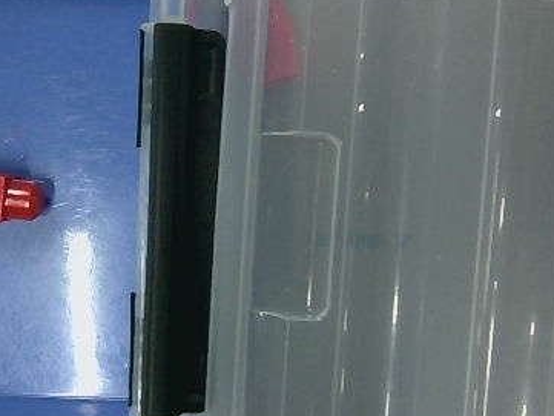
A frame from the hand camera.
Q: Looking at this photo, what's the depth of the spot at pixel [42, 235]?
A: The spot at pixel [42, 235] sits about 487 mm away.
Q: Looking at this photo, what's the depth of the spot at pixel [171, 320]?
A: The spot at pixel [171, 320] sits about 322 mm away.
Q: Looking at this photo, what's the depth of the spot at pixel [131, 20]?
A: The spot at pixel [131, 20] sits about 479 mm away.
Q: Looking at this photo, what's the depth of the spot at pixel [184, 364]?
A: The spot at pixel [184, 364] sits about 326 mm away.
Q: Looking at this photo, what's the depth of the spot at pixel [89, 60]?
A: The spot at pixel [89, 60] sits about 480 mm away.
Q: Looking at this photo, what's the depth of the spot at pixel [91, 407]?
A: The spot at pixel [91, 407] sits about 491 mm away.
